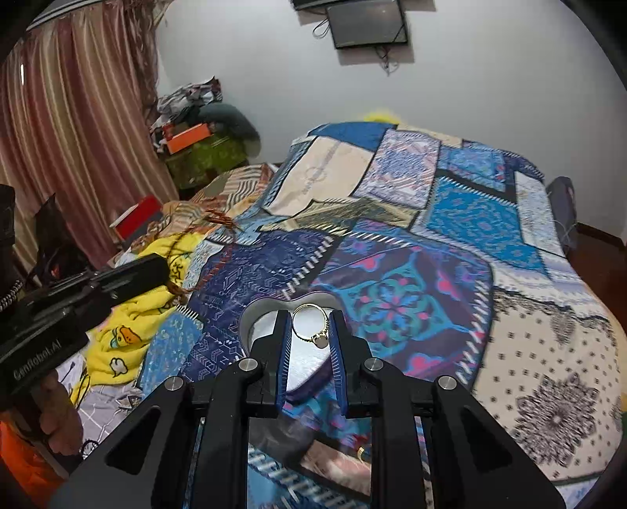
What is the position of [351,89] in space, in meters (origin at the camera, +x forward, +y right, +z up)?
(1.099, 0.255, 0.955)

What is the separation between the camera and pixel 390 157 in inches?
22.28

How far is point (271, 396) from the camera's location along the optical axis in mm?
67

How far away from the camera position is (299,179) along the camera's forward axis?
0.557 m

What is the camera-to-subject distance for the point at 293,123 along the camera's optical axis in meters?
1.400

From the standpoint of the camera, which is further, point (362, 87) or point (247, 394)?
point (362, 87)

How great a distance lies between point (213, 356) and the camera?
0.230 m

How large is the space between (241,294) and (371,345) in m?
0.156

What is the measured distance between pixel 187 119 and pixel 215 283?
4.741 feet

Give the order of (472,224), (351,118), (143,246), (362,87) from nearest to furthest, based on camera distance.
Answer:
1. (472,224)
2. (143,246)
3. (362,87)
4. (351,118)

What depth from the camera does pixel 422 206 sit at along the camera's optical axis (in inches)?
17.80

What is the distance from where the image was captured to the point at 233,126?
4.628 ft

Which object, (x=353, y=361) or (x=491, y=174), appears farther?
(x=491, y=174)

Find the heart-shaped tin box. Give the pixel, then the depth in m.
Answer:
(263,319), 0.229 m

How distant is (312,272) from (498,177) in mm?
553

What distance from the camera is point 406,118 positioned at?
3.567 feet

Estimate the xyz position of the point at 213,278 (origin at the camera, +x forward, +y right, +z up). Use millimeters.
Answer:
(336, -134, -28)

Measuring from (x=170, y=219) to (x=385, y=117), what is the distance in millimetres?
1212

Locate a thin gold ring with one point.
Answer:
(312, 324)
